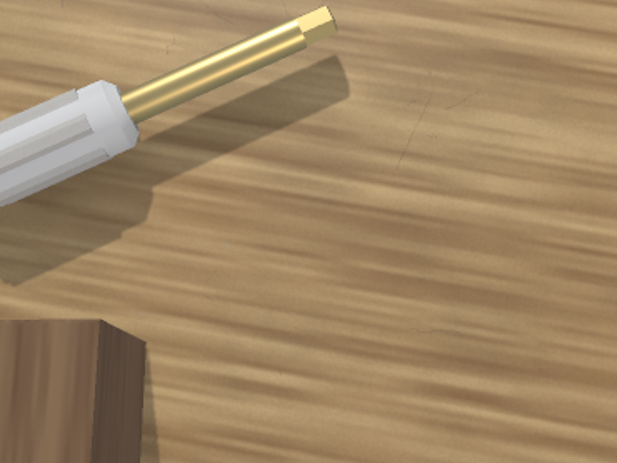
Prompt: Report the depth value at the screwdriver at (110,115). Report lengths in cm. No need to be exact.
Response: 25 cm or so.

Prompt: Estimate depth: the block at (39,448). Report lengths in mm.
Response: The camera is 204 mm from the block at (39,448).

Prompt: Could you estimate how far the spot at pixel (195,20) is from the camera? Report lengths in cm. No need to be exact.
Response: Maybe 28 cm.

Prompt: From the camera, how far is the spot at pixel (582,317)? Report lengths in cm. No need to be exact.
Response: Maybe 24 cm.

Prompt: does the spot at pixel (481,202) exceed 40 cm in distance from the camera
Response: nope

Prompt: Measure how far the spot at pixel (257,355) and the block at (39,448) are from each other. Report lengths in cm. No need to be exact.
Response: roughly 7 cm

